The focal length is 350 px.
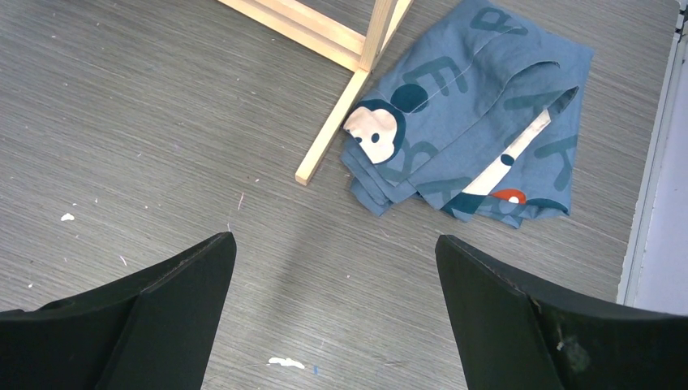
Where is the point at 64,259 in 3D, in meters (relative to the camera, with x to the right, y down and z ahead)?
(-0.242, 0.053, 0.306)

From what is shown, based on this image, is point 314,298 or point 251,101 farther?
point 251,101

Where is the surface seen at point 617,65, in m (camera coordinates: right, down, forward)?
(0.323, -0.155, 0.403)

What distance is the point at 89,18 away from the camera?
0.353m

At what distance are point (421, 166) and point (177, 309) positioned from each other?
261 mm

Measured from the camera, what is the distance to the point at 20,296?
0.297 meters

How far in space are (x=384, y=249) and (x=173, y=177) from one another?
210 millimetres

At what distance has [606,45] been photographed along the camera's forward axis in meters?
0.407

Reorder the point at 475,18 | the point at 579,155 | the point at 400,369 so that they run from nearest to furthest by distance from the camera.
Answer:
the point at 400,369 → the point at 475,18 → the point at 579,155

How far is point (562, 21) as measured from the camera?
0.408 meters

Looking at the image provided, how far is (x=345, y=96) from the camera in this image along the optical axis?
338 mm

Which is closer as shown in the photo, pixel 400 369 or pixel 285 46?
pixel 400 369

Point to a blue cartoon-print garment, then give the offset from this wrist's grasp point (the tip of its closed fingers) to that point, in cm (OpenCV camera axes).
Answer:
(479,122), offset (13.6, -9.1, 18.2)

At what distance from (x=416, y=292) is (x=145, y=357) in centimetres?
27.8

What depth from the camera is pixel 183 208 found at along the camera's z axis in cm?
32.4

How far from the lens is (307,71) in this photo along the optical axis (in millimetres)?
364

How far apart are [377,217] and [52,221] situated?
0.296m

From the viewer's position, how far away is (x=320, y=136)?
327 mm
